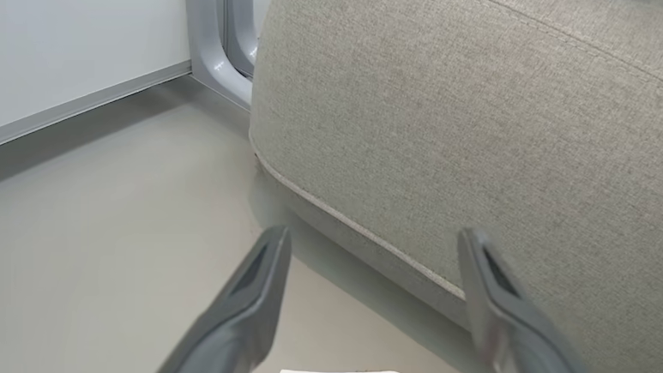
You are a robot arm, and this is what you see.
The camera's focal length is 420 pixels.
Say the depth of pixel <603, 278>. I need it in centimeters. 26.1 cm.
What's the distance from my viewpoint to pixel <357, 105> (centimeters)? 32.0 cm.
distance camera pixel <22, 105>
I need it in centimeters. 47.2 cm.
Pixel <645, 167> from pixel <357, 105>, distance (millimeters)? 192 mm.
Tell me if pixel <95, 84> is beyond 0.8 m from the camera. Nope.
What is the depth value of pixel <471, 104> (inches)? 10.7 in.
